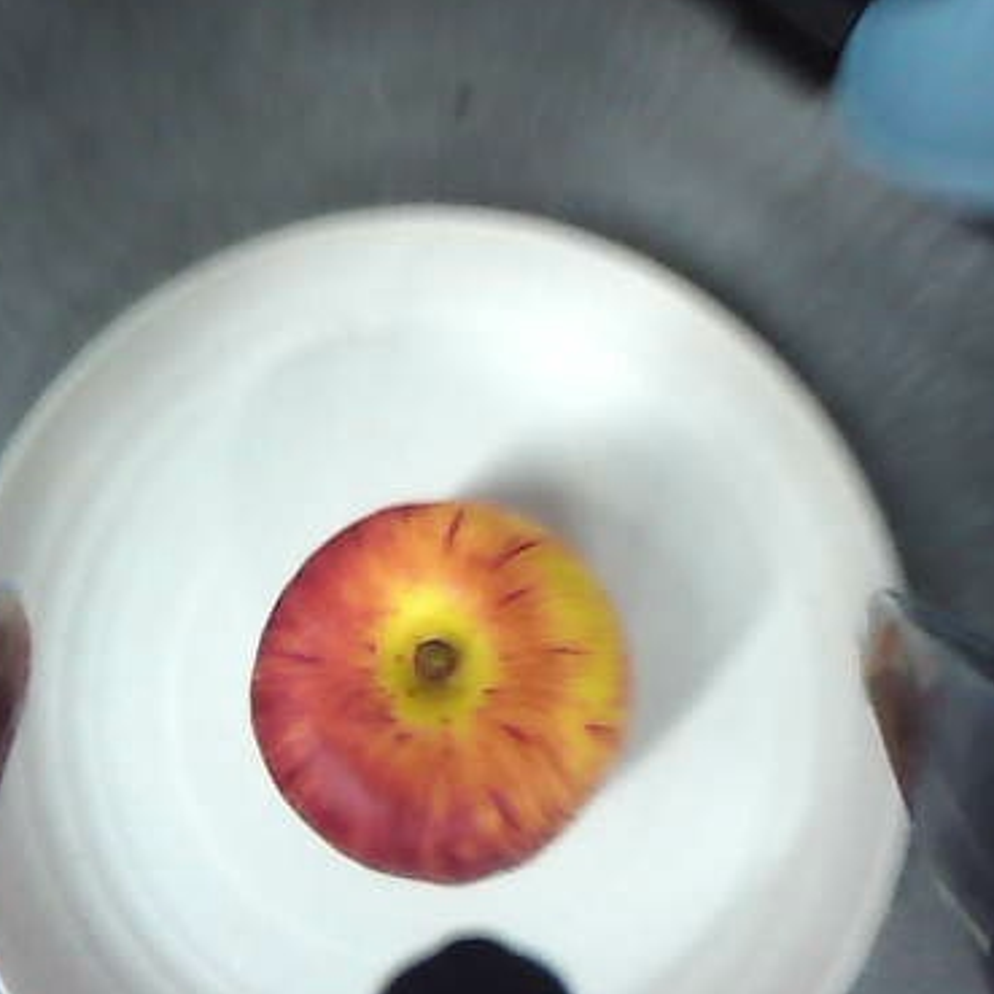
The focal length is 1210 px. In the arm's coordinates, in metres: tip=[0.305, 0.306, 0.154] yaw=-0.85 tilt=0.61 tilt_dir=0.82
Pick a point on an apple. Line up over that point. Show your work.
Apple: pixel (435, 682)
Spot straight below the gripper: (479, 647)
Gap right in the image ~ -0.007 m
Gap up in the image ~ -0.005 m
Image right, in the arm's axes = (cos(yaw), sin(yaw)) = (cos(-0.85), sin(-0.85)) = (0.660, -0.751)
Image up, in the arm's axes = (-sin(yaw), cos(yaw)) = (0.751, 0.660)
Move = gap right * image right + gap up * image up = -0.007 * (0.660, -0.751) + (-0.005) * (0.751, 0.660) = (-0.008, 0.002) m
Goal = tip + move = (0.305, 0.306) + (-0.008, 0.002) = (0.297, 0.308) m
Length of the move = sqrt((-0.008)**2 + 0.002**2) = 0.008 m
Lined up before the move (within 0.02 m)? 0.008 < 0.02, so yes
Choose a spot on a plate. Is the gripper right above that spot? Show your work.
Plate: pixel (383, 370)
Spot straight below the gripper: (479, 647)
Gap right in the image ~ -0.025 m
Gap up in the image ~ 0.064 m
Image right, in the arm's axes = (cos(yaw), sin(yaw)) = (cos(-0.85), sin(-0.85)) = (0.660, -0.751)
Image up, in the arm's axes = (-sin(yaw), cos(yaw)) = (0.751, 0.660)
Move = gap right * image right + gap up * image up = -0.025 * (0.660, -0.751) + 0.064 * (0.751, 0.660) = (0.032, 0.061) m
Goal = tip + move = (0.305, 0.306) + (0.032, 0.061) = (0.337, 0.367) m
Length of the move = sqrt(0.032**2 + 0.061**2) = 0.069 m
Lined up (within 0.02 m)? 0.069 >= 0.02, so no
